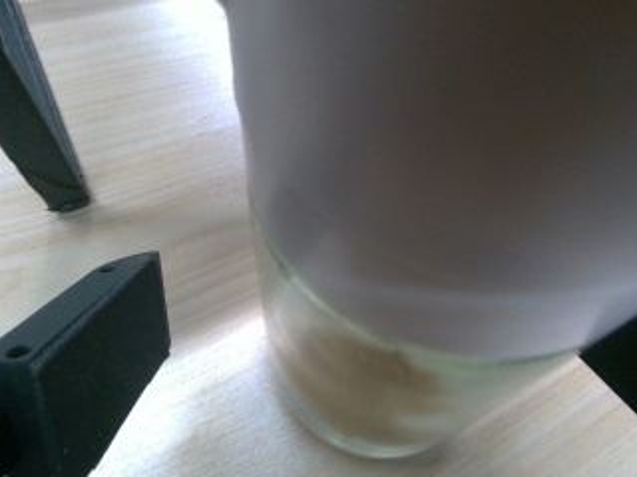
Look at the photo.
[request] If you measured straight from the surface at (608, 448) to the surface at (64, 110) with a ruler, what would you get?
[reply] About 220 millimetres, straight-line.
[request] For my depth test, please say which of the surface at (198, 243) and the surface at (64, 110) is the farther object.
[reply] It would be the surface at (64, 110).
[request] depth of the surface at (152, 247)
[reply] The depth is 143 millimetres.
[request] What's nearer the camera in this picture, the surface at (231, 223) or the surface at (72, 76)?
[reply] Pretty sure it's the surface at (231, 223).
[request] The surface at (608, 448) is how far from the camera?
[reply] It's about 118 millimetres away.
[request] Depth to the surface at (60, 201), please.
[reply] 146 millimetres from the camera.
[request] How far apart, point to point, are the surface at (60, 201) and the surface at (152, 247)?
[reply] 36 millimetres or so.
